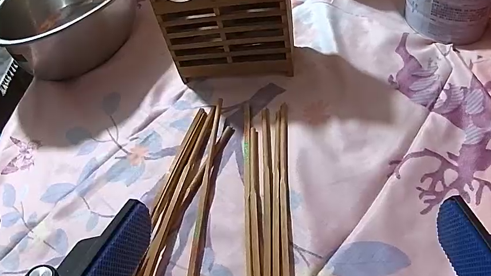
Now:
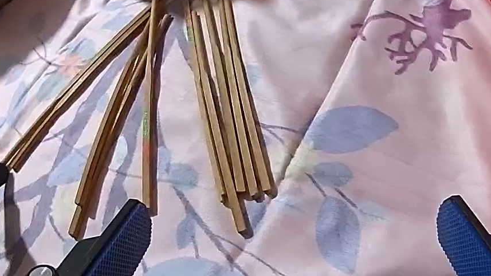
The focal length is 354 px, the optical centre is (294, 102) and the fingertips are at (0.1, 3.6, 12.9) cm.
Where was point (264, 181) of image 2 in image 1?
out of view
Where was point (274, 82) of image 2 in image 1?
[311, 211]
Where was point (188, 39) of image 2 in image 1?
[244, 155]
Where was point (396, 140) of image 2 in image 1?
out of view
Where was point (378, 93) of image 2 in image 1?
[399, 232]
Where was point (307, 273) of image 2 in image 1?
out of view
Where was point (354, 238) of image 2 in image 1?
out of view
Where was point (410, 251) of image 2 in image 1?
out of view
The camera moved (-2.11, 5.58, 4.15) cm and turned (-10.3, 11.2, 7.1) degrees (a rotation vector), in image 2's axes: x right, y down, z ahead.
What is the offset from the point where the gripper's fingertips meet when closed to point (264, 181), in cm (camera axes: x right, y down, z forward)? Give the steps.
Same point in image 1: out of view, so can't triangulate
Depth by eye ≈ 22.5 cm
Right of the camera ≈ -2.0 cm
Down from the camera ≈ 5.2 cm
From the fingertips = (right, down, depth) − fingertips = (-2.0, 5.2, 22.5) − (0.1, 3.6, 12.9) = (-2.1, 1.6, 9.6) cm
Would the fingertips close on that exact spot? no
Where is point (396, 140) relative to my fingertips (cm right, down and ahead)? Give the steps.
Same point in image 1: out of view, so can't triangulate
Depth by eye ≈ 24.3 cm
Right of the camera ≈ 7.2 cm
Down from the camera ≈ 2.7 cm
From the fingertips = (right, down, depth) − fingertips = (7.2, 2.7, 24.3) − (0.1, 3.6, 12.9) = (7.1, -0.9, 11.4) cm
Would the fingertips close on that exact spot? no
